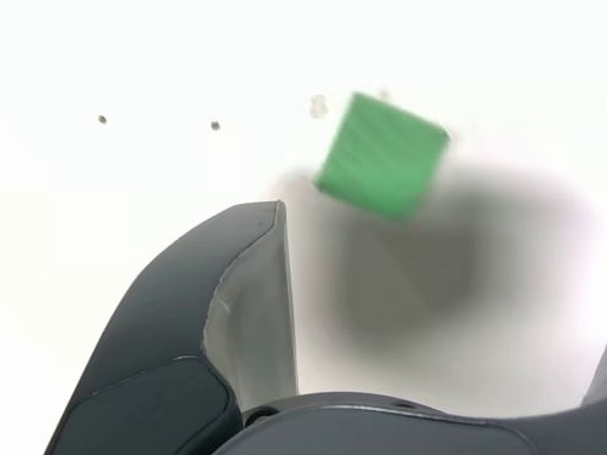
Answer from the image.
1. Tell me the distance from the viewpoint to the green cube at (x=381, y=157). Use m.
Approximately 0.184 meters.
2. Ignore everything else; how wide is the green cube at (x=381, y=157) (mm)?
It's about 41 millimeters across.
